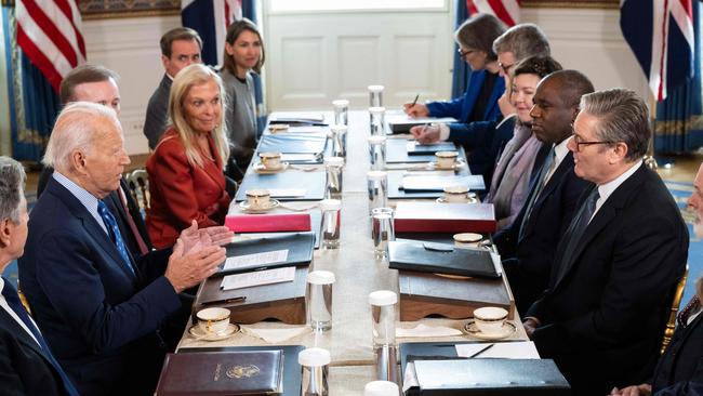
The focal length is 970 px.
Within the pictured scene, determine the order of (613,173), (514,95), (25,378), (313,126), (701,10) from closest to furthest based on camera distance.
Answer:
1. (25,378)
2. (613,173)
3. (514,95)
4. (313,126)
5. (701,10)

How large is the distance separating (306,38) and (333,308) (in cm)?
643

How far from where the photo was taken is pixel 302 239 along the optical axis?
11.4 feet

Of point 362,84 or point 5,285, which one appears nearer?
point 5,285

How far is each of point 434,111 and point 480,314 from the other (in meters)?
3.54

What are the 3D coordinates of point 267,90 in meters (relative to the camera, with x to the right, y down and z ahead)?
(-0.80, -1.03, 9.30)

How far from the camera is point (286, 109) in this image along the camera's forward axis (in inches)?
369

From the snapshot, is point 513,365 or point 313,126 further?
point 313,126

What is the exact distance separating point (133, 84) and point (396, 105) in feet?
8.10

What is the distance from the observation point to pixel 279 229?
147 inches

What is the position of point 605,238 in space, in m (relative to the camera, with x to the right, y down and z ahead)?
(0.82, 0.13, 3.15)

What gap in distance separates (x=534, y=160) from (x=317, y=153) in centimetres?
133

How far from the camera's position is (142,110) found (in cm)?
865

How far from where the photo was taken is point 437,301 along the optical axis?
2.87m

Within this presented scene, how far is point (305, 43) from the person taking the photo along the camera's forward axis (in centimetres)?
919

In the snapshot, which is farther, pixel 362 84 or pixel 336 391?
pixel 362 84

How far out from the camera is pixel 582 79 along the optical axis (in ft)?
12.8

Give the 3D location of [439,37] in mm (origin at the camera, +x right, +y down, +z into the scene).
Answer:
(828, -1509, 9156)

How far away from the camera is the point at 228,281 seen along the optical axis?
3078 millimetres

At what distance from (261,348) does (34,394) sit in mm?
616

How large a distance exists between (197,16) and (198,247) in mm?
5504

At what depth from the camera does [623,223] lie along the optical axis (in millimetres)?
3104

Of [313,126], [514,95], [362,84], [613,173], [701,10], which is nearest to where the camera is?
[613,173]
